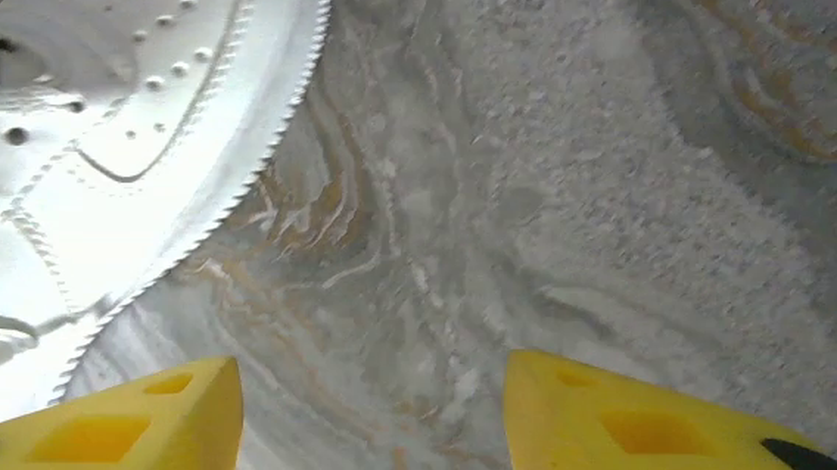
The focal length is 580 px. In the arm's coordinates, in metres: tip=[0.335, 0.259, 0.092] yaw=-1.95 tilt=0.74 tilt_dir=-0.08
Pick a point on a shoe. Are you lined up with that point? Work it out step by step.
Shoe: at (115, 105)
Spot straight below the gripper: (442, 354)
Offset right in the image ≈ -0.061 m
Offset up in the image ≈ 0.056 m
Image right, in the arm's axes = (cos(yaw), sin(yaw)) = (cos(-1.95), sin(-1.95)) = (-0.370, -0.929)
Image up, in the arm's axes = (-sin(yaw), cos(yaw)) = (0.929, -0.370)
Move = offset right · image right + offset up · image up = -0.061 · (-0.370, -0.929) + 0.056 · (0.929, -0.370) = (0.075, 0.036) m
New position = tip + move = (0.335, 0.259) + (0.075, 0.036) = (0.410, 0.295) m
Distance to move = √(0.075² + 0.036²) = 0.083 m
Lined up (within 0.02 m)? 0.083 ≥ 0.02, so no
